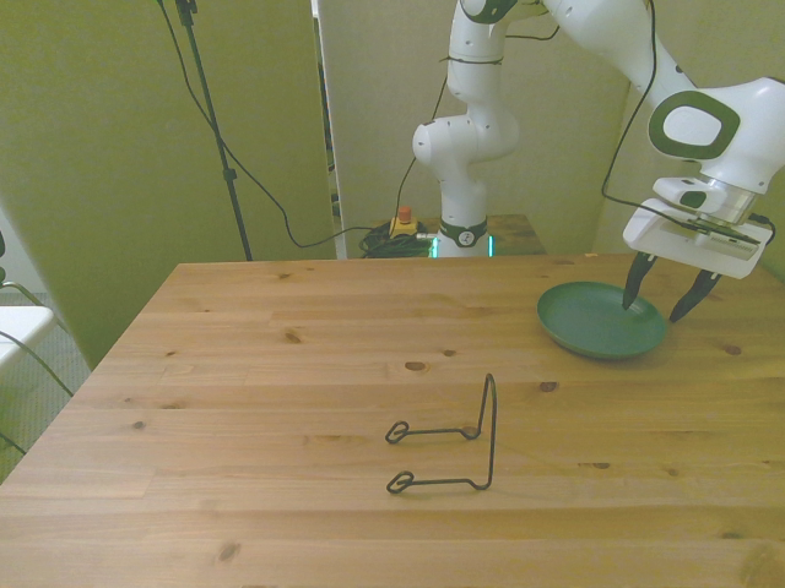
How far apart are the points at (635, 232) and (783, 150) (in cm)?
19.0
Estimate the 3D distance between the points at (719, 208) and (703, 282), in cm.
13.2
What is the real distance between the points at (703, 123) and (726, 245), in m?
0.18
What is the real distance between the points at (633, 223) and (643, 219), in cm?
2.0
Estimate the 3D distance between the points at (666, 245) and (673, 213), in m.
0.05
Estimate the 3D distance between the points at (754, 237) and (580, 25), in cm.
39.9
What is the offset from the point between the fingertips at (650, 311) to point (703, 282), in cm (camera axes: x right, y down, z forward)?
5.9, -4.6, -3.9
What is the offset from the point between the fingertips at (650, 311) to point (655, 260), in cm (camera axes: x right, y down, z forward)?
-2.2, -7.9, -5.3
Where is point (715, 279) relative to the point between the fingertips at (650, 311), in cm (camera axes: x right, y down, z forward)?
7.6, -5.0, -4.2
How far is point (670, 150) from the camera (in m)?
0.66
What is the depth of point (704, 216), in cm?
66.7
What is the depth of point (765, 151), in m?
0.60
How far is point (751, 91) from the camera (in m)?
0.60
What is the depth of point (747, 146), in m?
0.61
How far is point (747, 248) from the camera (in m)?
0.69
